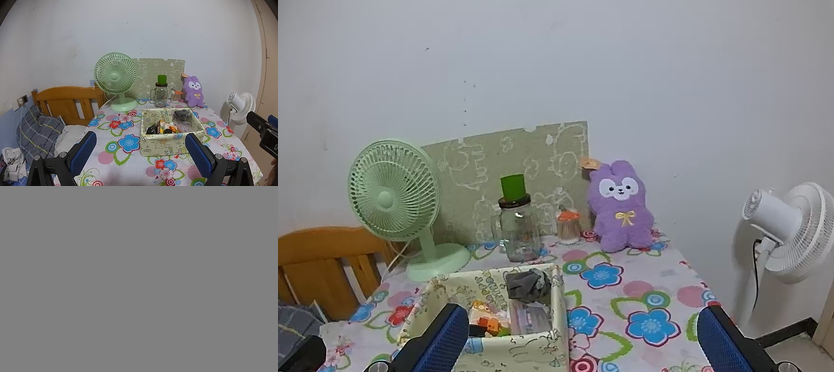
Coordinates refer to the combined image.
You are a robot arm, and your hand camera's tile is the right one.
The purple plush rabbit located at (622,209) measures 12.9 centimeters across.
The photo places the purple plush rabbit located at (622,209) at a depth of 63.9 centimeters.
